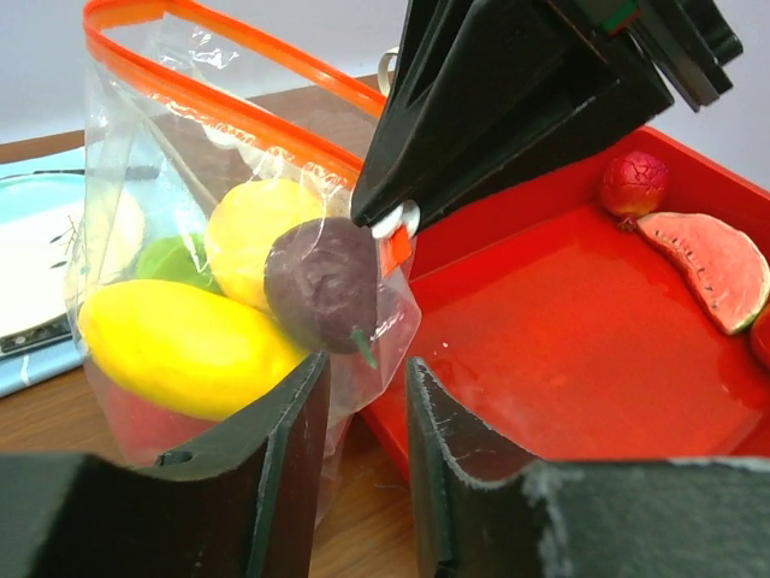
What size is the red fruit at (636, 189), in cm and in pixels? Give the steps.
True size ~ 6.6 cm
Edges: (611, 161), (654, 210)
Size in the image = sqrt((654 - 611)**2 + (210 - 161)**2) = 65 px
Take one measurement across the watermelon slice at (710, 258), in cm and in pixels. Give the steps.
True size ~ 6.4 cm
Edges: (687, 277), (742, 232)
Size in the image = sqrt((742 - 687)**2 + (277 - 232)**2) = 71 px
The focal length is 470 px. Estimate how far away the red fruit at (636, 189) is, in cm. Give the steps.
Distance from the camera = focal length * true size / size in the image = 470 * 6.6 / 65 = 47.7 cm
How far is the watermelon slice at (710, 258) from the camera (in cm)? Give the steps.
Distance from the camera = focal length * true size / size in the image = 470 * 6.4 / 71 = 42.4 cm
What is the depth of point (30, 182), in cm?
45.7
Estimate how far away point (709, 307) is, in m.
0.415
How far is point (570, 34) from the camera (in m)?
0.101
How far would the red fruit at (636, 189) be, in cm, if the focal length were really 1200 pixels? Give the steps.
Distance from the camera = focal length * true size / size in the image = 1200 * 6.6 / 65 = 121.8 cm
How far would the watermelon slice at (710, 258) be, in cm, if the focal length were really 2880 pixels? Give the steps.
Distance from the camera = focal length * true size / size in the image = 2880 * 6.4 / 71 = 259.6 cm
